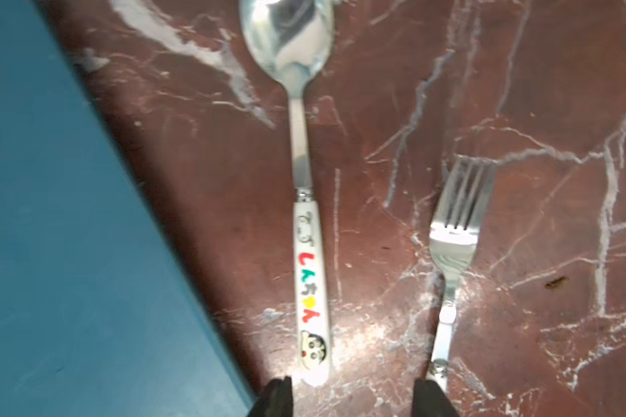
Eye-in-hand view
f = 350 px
Operator: Which direction, right or left, do you sweep the matching fork at (462, 204) to get it closer to the gripper, as the camera sees it?
Robot: left
Operator: Shifting the gripper to the camera's right: is that moving closer to the matching fork at (462, 204)?
Robot: yes
